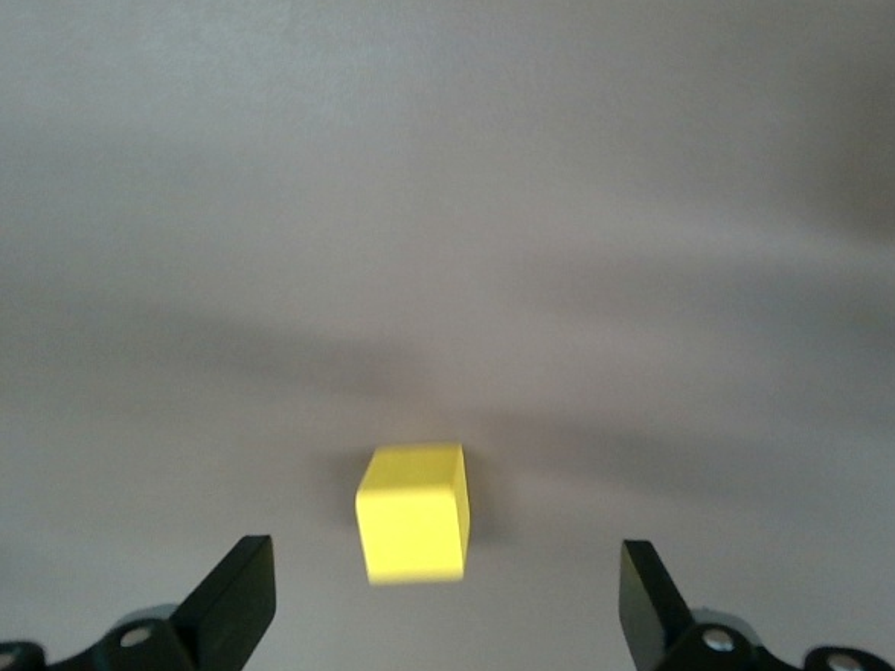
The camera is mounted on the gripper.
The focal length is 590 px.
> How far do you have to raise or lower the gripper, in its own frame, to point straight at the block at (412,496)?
Down 3.0 cm
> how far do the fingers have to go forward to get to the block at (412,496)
About 11.8 cm
